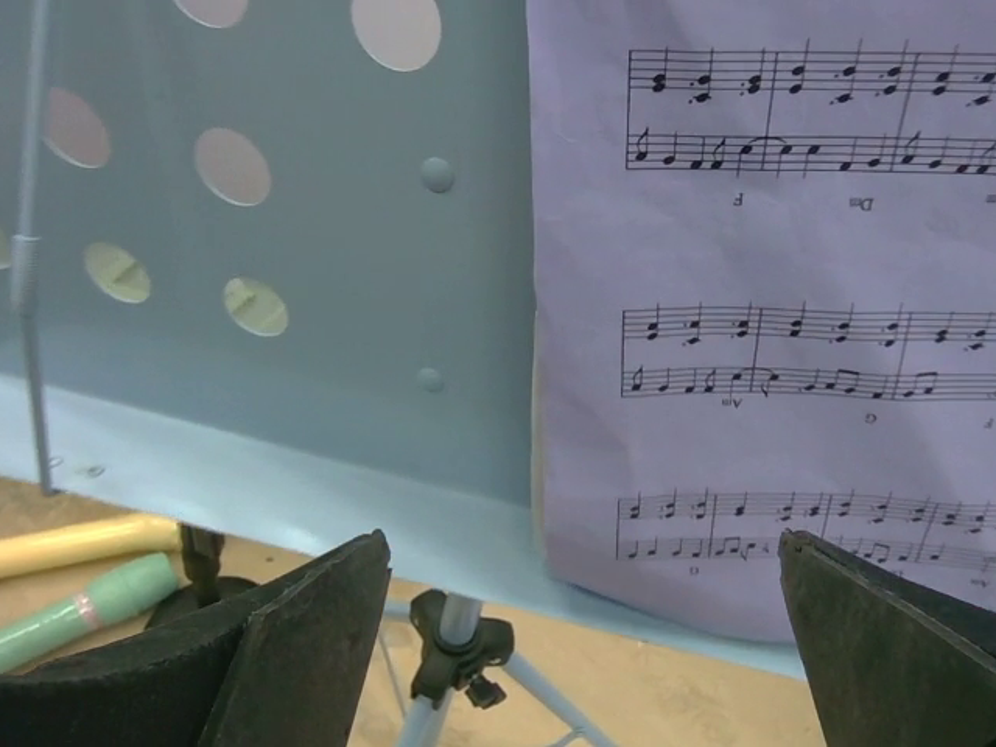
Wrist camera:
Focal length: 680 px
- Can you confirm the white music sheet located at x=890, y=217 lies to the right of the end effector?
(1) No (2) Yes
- (2) Yes
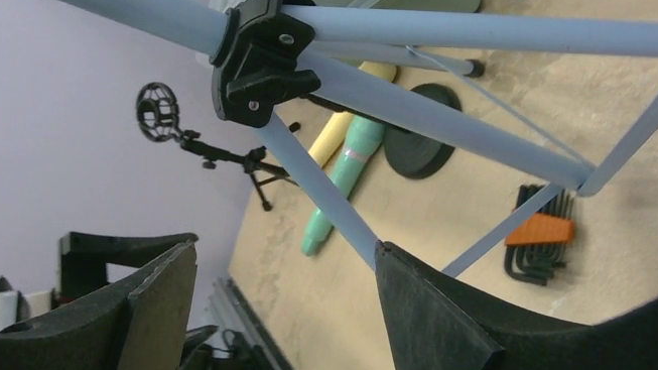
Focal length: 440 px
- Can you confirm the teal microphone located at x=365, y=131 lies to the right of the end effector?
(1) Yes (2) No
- (1) Yes
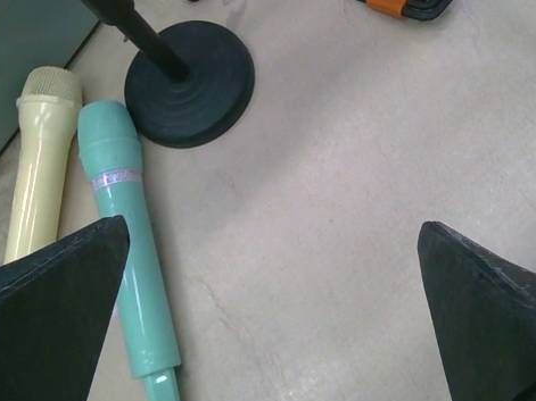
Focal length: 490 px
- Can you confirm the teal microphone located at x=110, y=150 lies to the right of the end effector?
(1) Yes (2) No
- (2) No
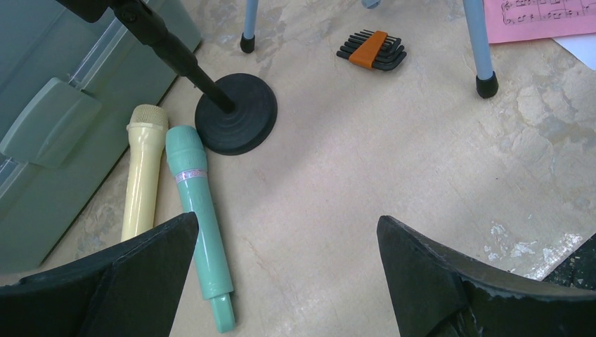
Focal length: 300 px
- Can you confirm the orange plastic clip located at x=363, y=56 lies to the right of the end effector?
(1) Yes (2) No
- (1) Yes
